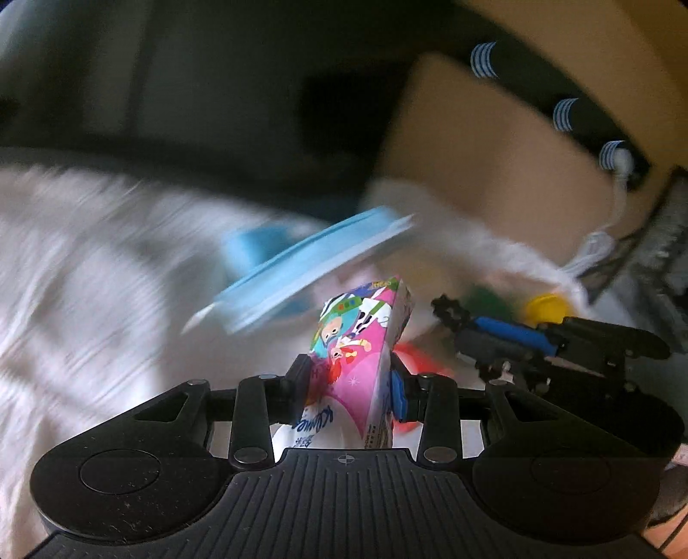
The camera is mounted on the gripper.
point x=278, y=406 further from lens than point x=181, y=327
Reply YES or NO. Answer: NO
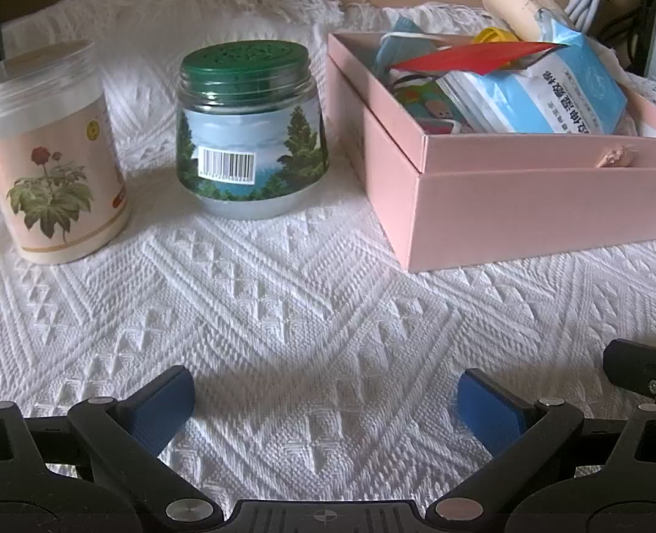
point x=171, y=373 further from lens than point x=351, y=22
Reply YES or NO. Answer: NO
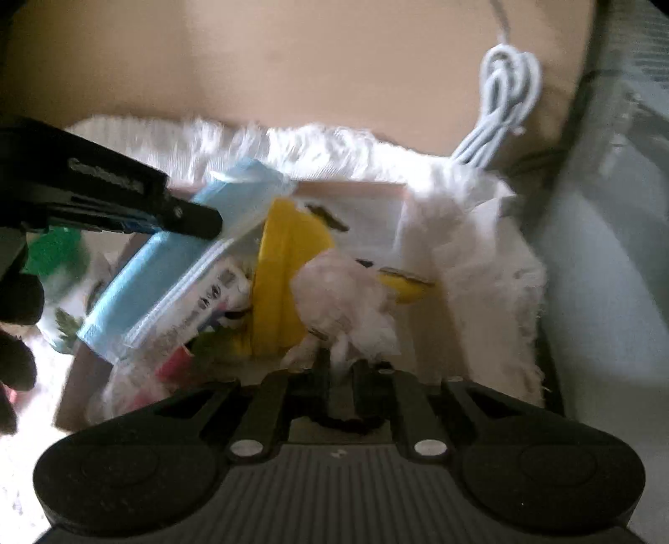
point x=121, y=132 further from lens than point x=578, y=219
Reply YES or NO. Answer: YES
